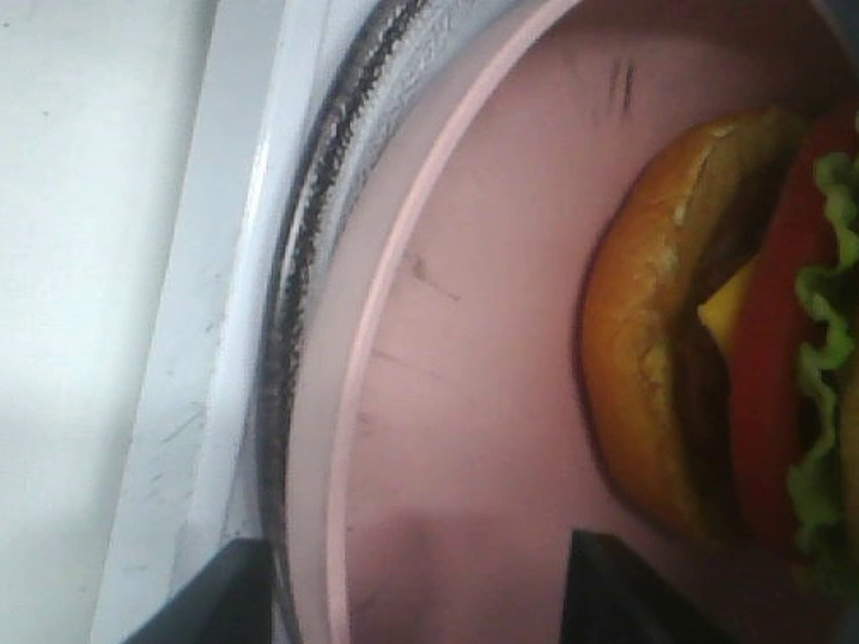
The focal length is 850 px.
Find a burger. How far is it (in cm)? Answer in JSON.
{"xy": [764, 325], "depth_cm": 16.2}
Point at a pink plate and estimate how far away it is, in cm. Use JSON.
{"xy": [470, 342], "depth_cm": 18.1}
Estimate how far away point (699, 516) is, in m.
0.200
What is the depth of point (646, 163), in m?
0.210
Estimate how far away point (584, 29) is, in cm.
18.4
